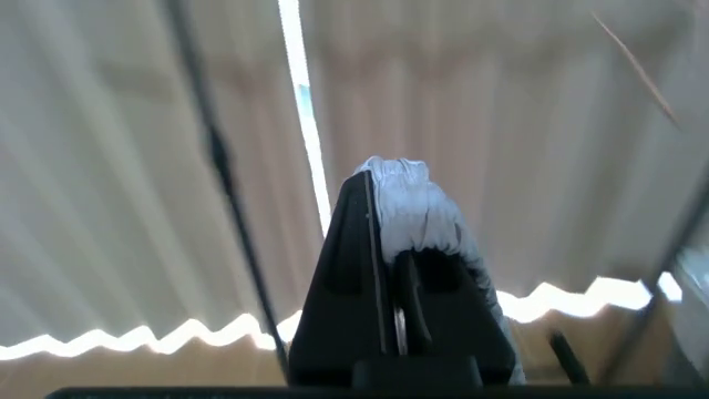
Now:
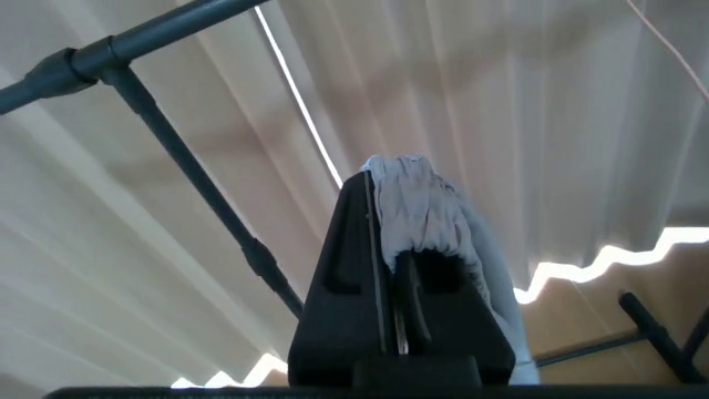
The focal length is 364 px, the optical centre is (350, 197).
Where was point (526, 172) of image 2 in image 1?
[485, 180]
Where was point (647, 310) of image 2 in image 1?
[571, 349]
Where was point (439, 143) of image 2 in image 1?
[412, 127]
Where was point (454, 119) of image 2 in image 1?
[431, 108]
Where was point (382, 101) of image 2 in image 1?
[370, 71]
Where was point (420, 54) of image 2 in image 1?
[412, 36]
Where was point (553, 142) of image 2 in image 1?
[514, 158]
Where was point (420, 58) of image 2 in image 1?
[412, 39]
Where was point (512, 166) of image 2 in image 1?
[473, 170]
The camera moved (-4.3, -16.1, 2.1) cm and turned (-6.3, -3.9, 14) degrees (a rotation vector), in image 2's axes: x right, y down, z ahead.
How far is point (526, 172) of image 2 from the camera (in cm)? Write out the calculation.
In image 1: (485, 180)
Lens distortion: small
Corrected for the turn = (485, 180) rotated by (6.3, 3.9, -14) degrees = (503, 102)
Disparity in y = 102 - 172 = -70 px
Pixels from centre = 102 - 197 = -95 px
Depth = (focal length × move down - pixels from centre × move ahead) / disparity = (364 × (-16.1) - (-95) × 2.1) / (-70) = (-5860.4 - (-199.5)) / (-70) = -5660.9 / (-70) = 80.9 cm
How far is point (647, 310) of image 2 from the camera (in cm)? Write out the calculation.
In image 1: (571, 349)
Lens distortion: small
Corrected for the turn = (571, 349) rotated by (6.3, 3.9, -14) degrees = (625, 249)
Disparity in y = 249 - 310 = -61 px
Pixels from centre = 249 - 197 = 52 px
Depth = (focal length × move down - pixels from centre × move ahead) / disparity = (364 × (-16.1) - 52 × 2.1) / (-61) = (-5860.4 - 109.2) / (-61) = -5969.6 / (-61) = 97.9 cm
